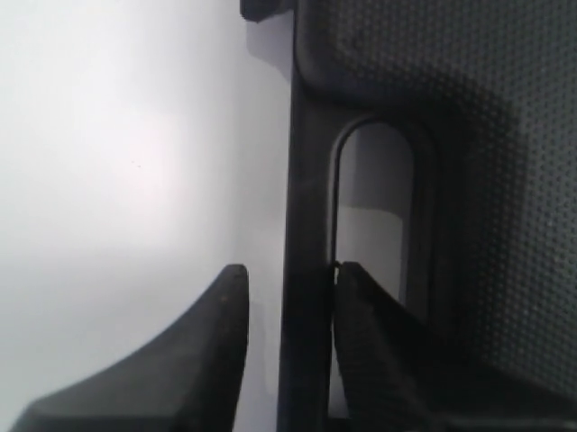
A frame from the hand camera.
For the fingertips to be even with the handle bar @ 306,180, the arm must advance 1 cm.
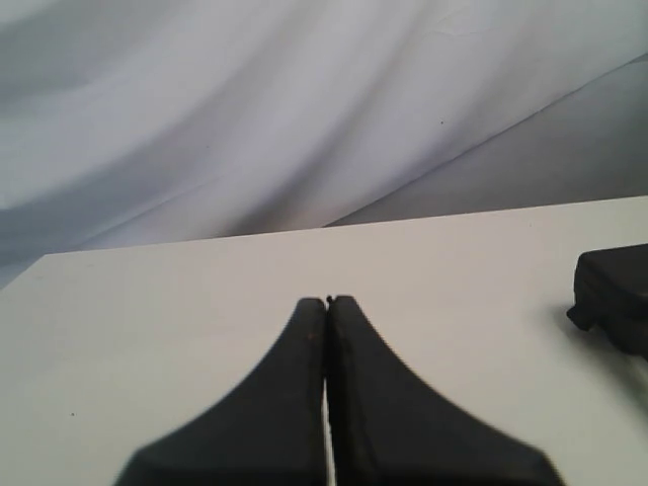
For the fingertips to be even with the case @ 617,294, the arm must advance 25 cm.
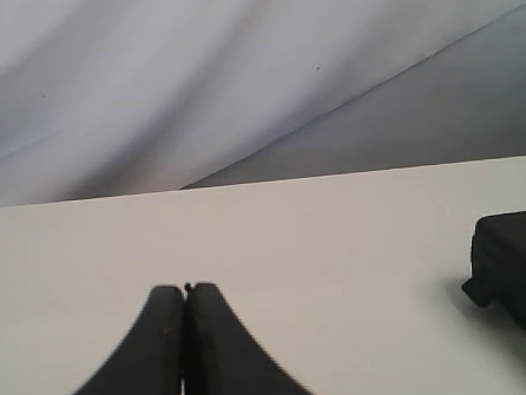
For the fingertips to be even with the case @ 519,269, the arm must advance 26 cm.
